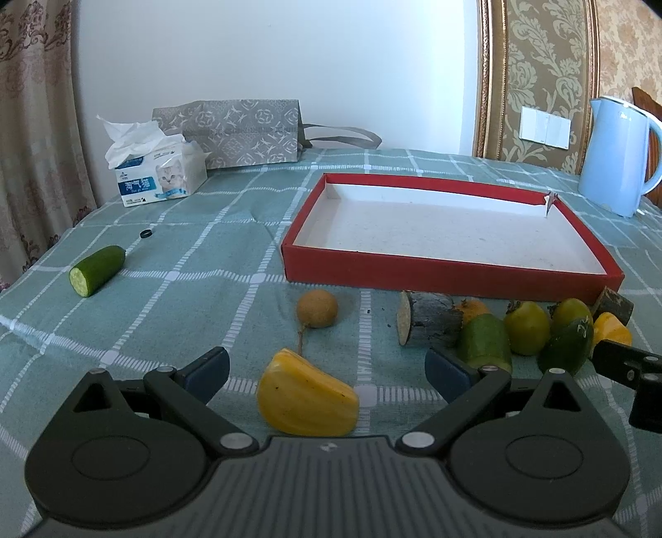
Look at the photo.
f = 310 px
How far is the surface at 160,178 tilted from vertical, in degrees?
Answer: 3
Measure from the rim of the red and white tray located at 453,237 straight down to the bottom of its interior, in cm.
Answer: 3.0
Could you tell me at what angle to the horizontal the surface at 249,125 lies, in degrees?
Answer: 89
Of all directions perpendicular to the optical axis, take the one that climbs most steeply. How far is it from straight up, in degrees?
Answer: 35
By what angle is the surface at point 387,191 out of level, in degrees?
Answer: 63
